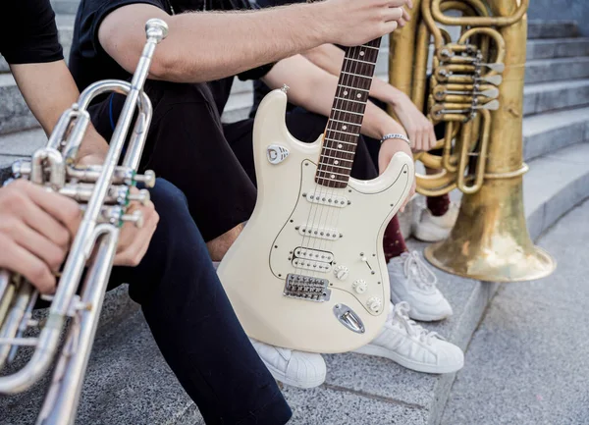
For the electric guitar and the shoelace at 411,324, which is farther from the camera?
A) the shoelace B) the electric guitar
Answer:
A)
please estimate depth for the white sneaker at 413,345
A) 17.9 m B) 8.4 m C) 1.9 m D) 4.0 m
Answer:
C)
